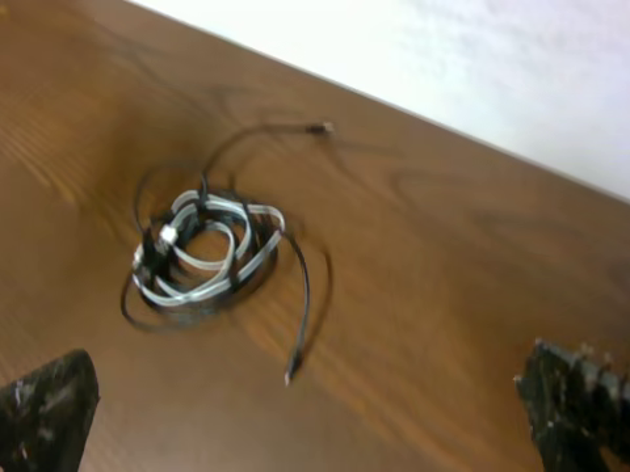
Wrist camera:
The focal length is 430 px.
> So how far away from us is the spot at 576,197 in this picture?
about 18.6 inches
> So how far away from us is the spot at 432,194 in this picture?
about 19.1 inches
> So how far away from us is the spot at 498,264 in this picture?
about 17.2 inches
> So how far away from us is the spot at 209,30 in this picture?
about 26.8 inches
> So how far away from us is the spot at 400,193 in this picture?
about 19.3 inches
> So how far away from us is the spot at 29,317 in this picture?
about 17.3 inches
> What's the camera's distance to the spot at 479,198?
about 18.9 inches
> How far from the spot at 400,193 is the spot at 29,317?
about 16.8 inches
